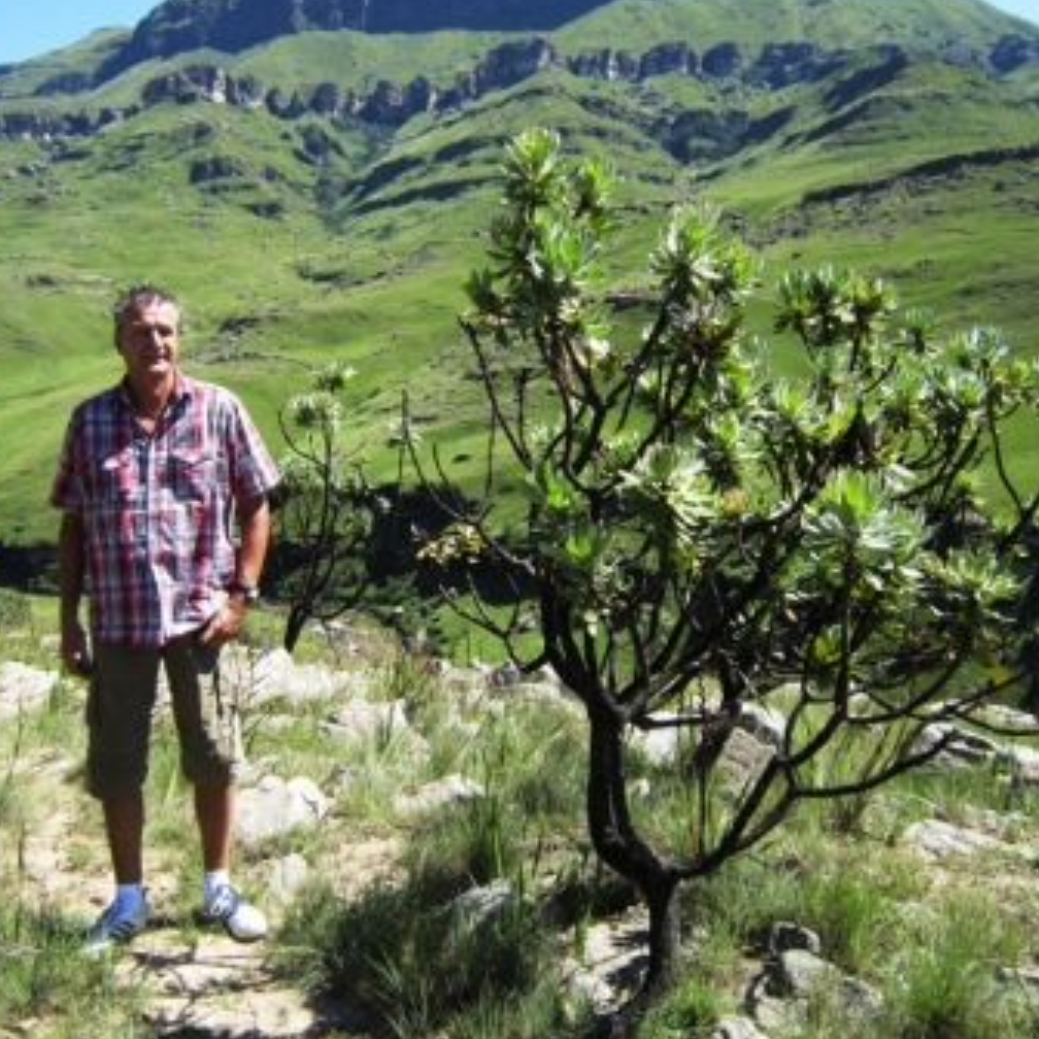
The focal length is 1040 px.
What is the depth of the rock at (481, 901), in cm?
495.3
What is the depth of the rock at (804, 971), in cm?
437.5
